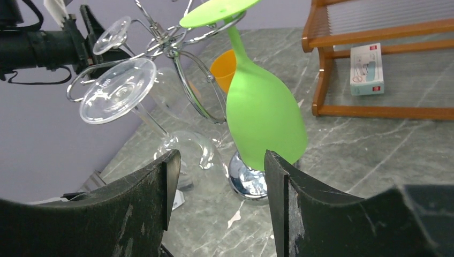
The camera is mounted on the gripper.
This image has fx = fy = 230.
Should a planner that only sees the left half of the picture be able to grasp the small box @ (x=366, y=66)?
no
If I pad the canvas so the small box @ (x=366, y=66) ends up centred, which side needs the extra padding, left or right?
right
